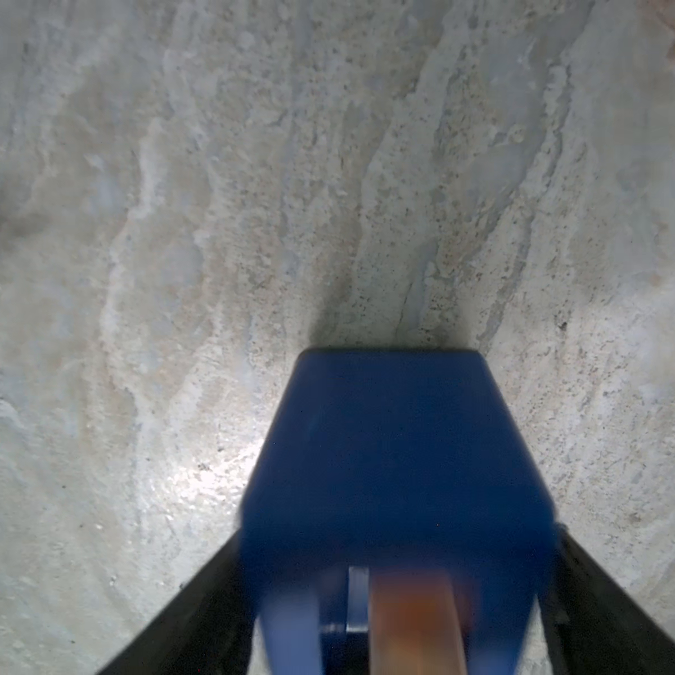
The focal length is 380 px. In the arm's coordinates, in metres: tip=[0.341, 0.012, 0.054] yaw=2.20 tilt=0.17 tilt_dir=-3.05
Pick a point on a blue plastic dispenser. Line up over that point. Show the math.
Blue plastic dispenser: pixel (396, 468)
Where the gripper would land: (381, 431)
Error right in the picture ≈ 0.000 m
Error up in the picture ≈ 0.029 m (as if seen from straight overhead; perspective puts the point's pixel below the landing spot)
Picture right, in the arm's axes = (cos(yaw), sin(yaw)) = (cos(2.20), sin(2.20)) = (-0.589, 0.808)
Picture up, in the arm's axes = (-sin(yaw), cos(yaw)) = (-0.808, -0.589)
Move = error right × picture right + error up × picture up = 0.000 × (-0.589, 0.808) + 0.029 × (-0.808, -0.589) = (-0.023, -0.017) m
New position = tip + move = (0.341, 0.012) + (-0.023, -0.017) = (0.318, -0.005) m
Length of the move = √((-0.023)² + (-0.017)²) = 0.029 m
Lined up already (within 0.02 m)? 0.029 ≥ 0.02, so no
